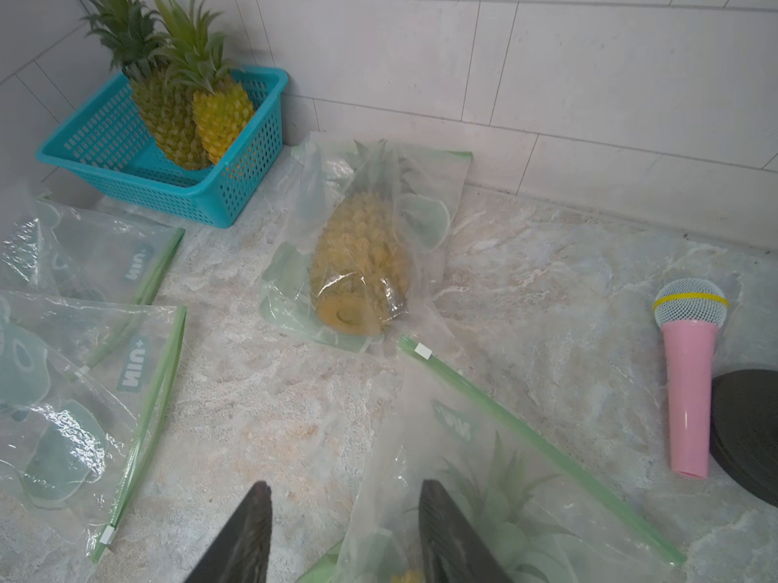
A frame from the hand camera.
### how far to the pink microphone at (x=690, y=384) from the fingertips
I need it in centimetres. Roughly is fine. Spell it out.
thirty-eight centimetres

